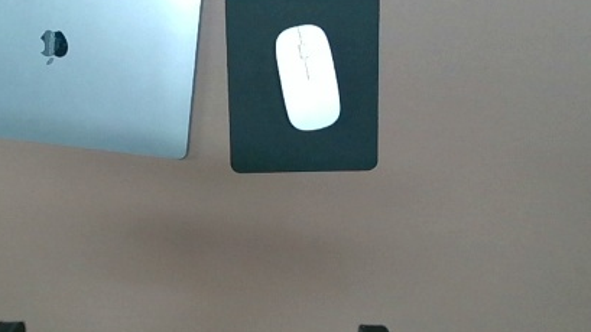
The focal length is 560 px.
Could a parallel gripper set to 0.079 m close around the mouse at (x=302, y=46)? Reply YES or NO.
YES.
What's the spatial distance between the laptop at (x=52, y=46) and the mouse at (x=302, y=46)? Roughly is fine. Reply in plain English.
Measured in 3D, the distance from the laptop at (x=52, y=46) to the mouse at (x=302, y=46) is 0.27 m.
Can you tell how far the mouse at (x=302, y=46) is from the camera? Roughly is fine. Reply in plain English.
The mouse at (x=302, y=46) lies at roughly 0.60 m from the camera.
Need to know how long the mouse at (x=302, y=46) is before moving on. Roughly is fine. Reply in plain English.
Along its longest axis, the mouse at (x=302, y=46) measures 0.11 m.
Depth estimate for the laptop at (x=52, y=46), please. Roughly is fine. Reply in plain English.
The laptop at (x=52, y=46) is at a depth of 0.60 m.
